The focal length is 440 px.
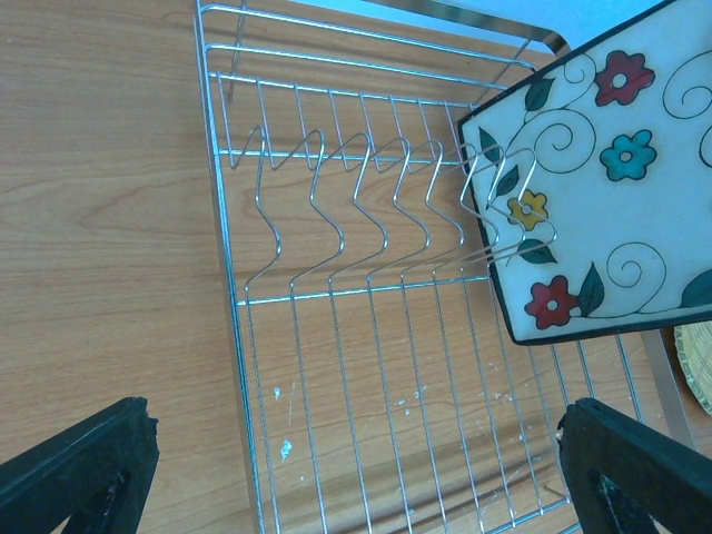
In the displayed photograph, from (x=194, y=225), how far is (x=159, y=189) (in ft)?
0.112

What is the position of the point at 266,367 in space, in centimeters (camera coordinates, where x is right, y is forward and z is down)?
(-6.1, 30.7, 7.0)

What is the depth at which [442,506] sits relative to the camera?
0.333 metres

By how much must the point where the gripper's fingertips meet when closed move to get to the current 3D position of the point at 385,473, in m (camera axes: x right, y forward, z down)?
(0.023, 0.228, 0.118)

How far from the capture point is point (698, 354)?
50.9 cm

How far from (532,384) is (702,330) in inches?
11.24

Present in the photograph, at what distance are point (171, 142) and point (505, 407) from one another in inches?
13.81

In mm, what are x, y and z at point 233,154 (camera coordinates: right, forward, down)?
(-92, 335, -88)

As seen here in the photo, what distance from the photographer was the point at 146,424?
92 millimetres

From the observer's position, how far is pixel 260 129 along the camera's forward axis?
0.350 m

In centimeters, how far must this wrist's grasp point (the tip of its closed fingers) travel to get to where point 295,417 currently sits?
22.6

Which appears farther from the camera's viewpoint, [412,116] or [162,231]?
[412,116]

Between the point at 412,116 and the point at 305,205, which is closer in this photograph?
the point at 305,205

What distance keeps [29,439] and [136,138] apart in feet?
0.663

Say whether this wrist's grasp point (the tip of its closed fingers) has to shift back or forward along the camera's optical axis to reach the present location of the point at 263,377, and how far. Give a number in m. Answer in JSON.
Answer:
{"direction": "forward", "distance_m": 0.209}

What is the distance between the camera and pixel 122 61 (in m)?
0.317

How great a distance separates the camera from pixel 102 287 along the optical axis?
0.276 metres

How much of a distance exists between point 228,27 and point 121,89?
10.8 centimetres

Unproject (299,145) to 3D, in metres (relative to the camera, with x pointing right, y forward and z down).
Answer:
(-0.043, 0.358, -0.101)

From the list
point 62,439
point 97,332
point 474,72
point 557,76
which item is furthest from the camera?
point 474,72

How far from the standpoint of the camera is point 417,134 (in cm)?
42.1

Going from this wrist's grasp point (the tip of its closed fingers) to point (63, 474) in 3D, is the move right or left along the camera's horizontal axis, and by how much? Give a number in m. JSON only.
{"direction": "left", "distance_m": 0.046}

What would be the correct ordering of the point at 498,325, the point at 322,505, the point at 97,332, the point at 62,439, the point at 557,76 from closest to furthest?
the point at 62,439
the point at 97,332
the point at 322,505
the point at 557,76
the point at 498,325

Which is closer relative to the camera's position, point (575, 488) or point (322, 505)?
point (575, 488)

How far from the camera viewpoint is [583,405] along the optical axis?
0.086 m

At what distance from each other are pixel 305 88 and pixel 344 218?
0.118 meters

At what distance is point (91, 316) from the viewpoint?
0.884ft
